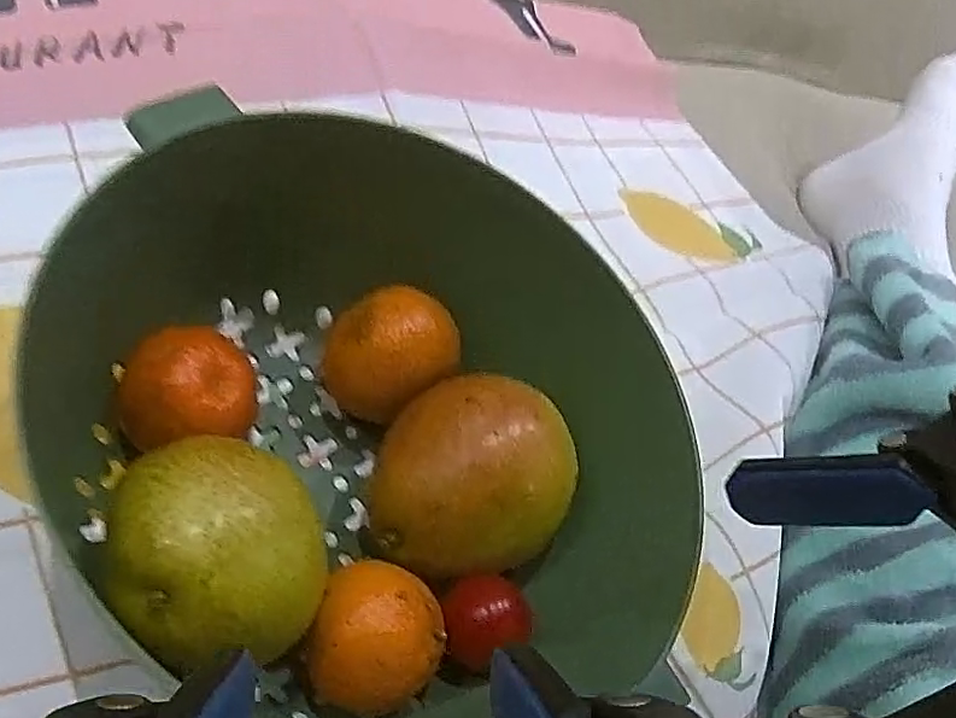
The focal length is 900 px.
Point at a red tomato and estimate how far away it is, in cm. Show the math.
Position in the image: (484, 609)
Edge pixels: (447, 644), (519, 590)
Size in the image = sqrt((519 - 447)^2 + (644 - 590)^2) = 90 px
Real size: about 2.7 cm
Depth = focal length * real size / size in the image = 900 * 2.7 / 90 = 27.0 cm
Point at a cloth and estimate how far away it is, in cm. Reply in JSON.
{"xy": [879, 614], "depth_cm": 29.0}
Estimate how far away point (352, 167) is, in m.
0.28
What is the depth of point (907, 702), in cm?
25.9
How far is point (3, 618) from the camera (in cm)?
24.4
